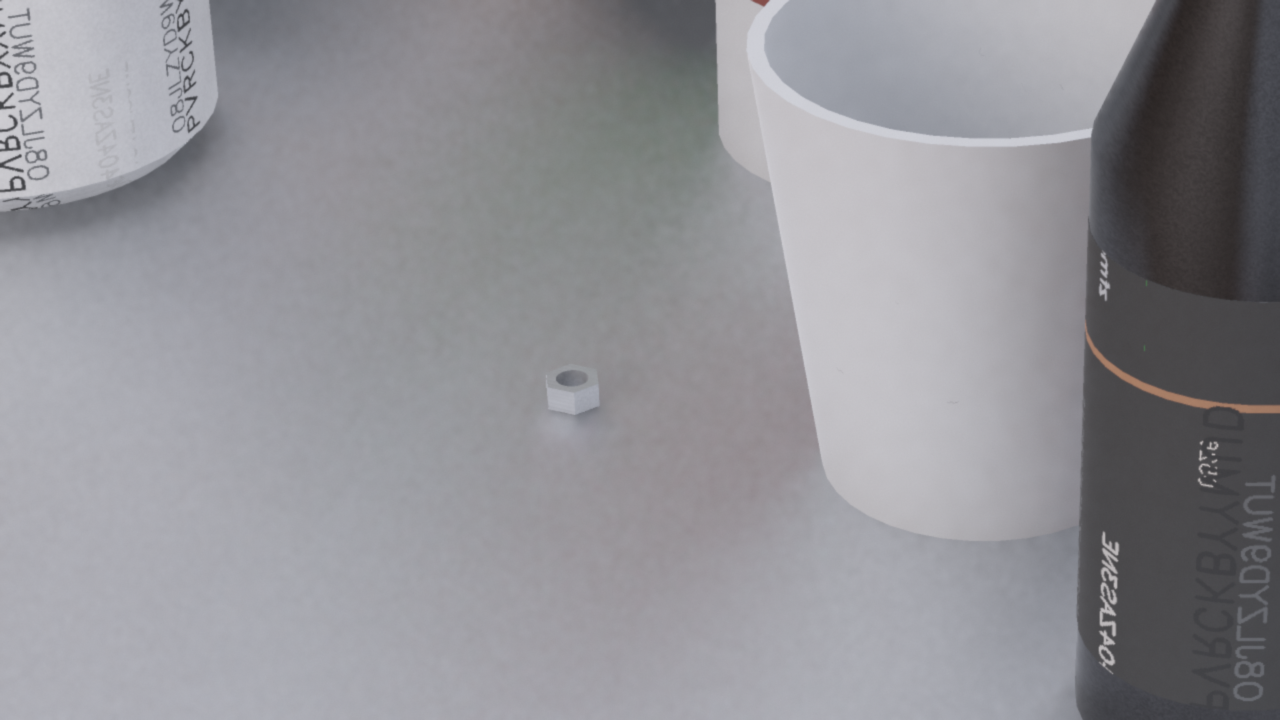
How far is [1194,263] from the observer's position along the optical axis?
1.842 feet

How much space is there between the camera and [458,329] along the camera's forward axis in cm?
74.4

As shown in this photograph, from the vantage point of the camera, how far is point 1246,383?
568 mm

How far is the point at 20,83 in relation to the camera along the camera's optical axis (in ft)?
2.54

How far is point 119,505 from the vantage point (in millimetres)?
691

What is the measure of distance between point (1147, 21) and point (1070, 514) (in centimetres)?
13.0

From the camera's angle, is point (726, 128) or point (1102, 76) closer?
point (1102, 76)

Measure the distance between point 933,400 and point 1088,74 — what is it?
0.247 ft

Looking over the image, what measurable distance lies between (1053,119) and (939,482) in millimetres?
76

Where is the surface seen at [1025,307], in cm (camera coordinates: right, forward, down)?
(6.5, 63.9, -0.9)

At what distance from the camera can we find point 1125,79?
22.42 inches

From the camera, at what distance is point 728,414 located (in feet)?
2.34

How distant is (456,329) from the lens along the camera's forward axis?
2.441 feet

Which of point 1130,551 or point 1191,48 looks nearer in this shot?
point 1191,48

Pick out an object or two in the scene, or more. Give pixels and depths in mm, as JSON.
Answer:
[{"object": "nut", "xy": [572, 389], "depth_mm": 712}]

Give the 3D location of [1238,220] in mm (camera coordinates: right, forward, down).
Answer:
(88, 555, -20)

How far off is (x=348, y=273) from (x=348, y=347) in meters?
0.03

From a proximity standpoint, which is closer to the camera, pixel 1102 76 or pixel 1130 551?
pixel 1130 551
